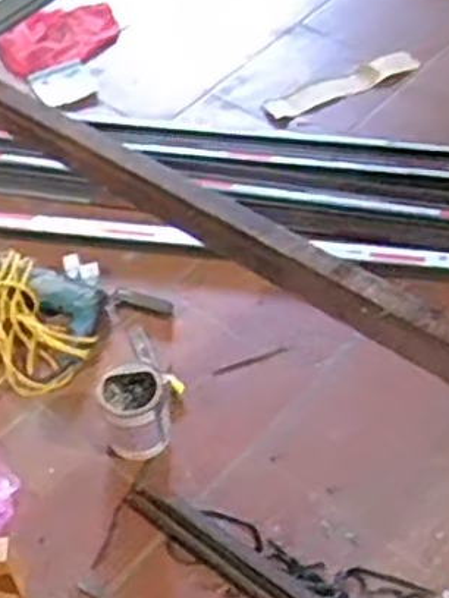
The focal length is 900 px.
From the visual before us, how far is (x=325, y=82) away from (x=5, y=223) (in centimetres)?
94.1

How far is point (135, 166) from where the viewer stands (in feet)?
3.453

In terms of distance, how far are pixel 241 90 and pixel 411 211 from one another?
25.08 inches

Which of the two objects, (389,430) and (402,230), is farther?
(402,230)

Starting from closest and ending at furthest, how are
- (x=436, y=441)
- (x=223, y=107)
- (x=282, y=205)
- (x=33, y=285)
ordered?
1. (x=436, y=441)
2. (x=33, y=285)
3. (x=282, y=205)
4. (x=223, y=107)

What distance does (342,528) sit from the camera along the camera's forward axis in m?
1.635

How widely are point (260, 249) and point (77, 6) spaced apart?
1922 mm

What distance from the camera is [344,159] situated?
2.168 metres

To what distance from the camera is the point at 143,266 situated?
6.453ft

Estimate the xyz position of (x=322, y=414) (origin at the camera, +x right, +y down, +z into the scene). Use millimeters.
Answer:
(193, 230, 1782)

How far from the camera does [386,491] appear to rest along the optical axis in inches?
65.84

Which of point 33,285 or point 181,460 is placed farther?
point 33,285

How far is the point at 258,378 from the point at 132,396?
0.279 meters

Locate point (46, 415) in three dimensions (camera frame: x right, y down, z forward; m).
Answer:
(-0.367, 0.240, 1.819)

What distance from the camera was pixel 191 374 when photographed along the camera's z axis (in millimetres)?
1844

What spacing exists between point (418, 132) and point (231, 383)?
3.681ft

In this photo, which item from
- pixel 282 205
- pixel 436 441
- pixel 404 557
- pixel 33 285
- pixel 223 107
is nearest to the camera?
pixel 404 557

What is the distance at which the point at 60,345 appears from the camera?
1888 mm

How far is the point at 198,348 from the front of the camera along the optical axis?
1.873m

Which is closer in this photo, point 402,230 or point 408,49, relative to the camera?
point 402,230

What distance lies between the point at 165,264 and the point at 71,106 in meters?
0.772

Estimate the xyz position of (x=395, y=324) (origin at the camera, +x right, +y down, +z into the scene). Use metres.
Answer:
(0.162, 0.025, 0.861)

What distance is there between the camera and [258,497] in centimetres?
165.5
